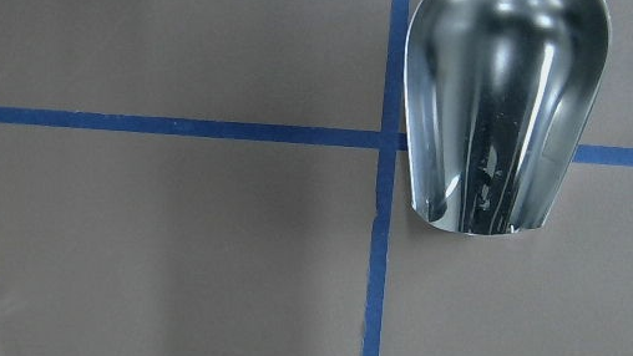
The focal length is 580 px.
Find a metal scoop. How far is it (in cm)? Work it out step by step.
Pixel: (505, 105)
Edges: (404, 64), (603, 64)
Span in the image = 603 - 404 = 199 px
Real span: about 9.7 cm
Depth = focal length * real span / span in the image = 580 * 9.7 / 199 = 28.3 cm
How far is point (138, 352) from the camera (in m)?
0.35
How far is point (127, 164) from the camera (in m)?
0.35
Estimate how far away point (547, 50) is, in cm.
28.4
